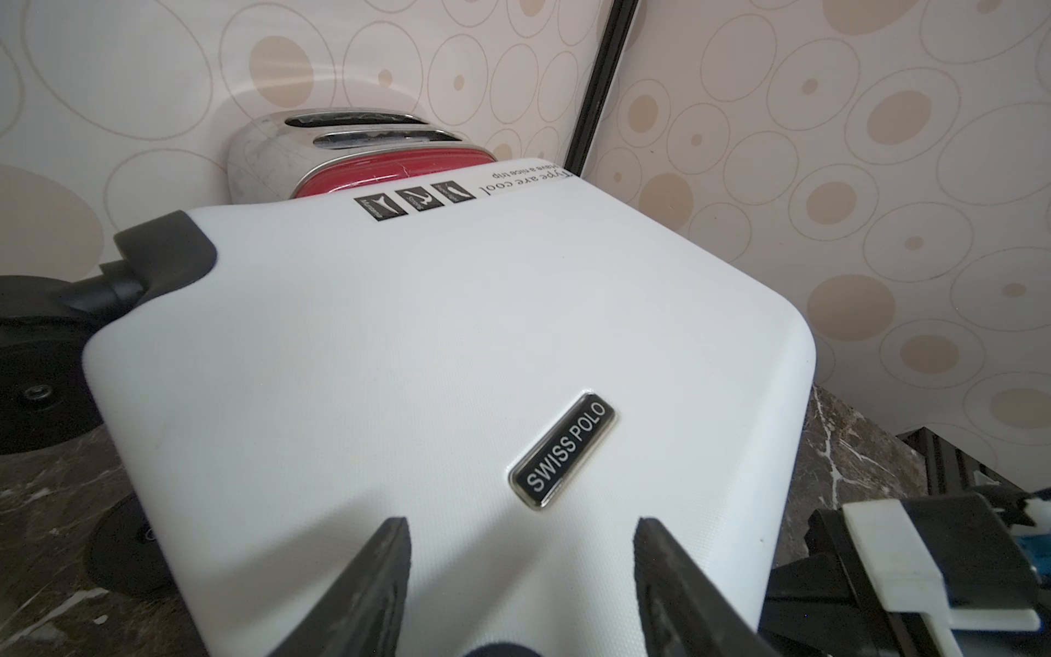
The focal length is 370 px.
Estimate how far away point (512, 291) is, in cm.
19.5
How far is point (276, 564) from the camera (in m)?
0.10
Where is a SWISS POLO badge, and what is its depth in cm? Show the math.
Pixel: (562, 449)
Edges: (546, 434), (577, 463)
Apparent size = √((577 - 546)² + (463 - 434)²) = 42 px
Physical size ≈ 1.5 cm
Distance from the camera = focal length · physical size / apparent size = 370 · 1.5 / 42 = 13.2 cm
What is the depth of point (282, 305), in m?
0.15
